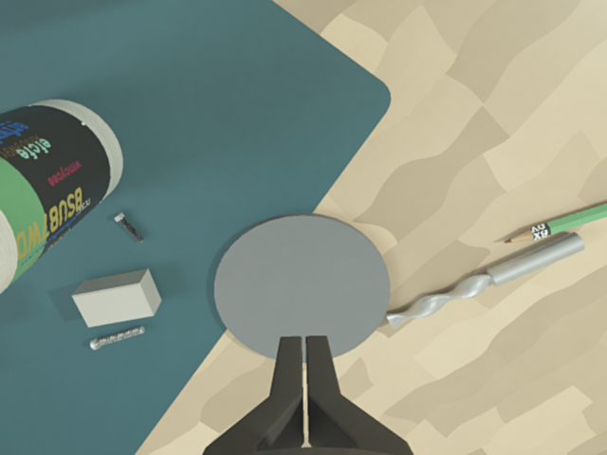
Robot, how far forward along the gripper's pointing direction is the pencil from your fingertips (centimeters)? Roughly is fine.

10

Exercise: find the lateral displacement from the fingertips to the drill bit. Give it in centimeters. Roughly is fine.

right: 10

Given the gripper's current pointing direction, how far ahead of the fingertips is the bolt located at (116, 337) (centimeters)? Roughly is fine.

10

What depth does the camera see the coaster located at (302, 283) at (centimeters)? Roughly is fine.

23

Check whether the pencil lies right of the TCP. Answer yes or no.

yes

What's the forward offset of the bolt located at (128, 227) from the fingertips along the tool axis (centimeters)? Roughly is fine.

10

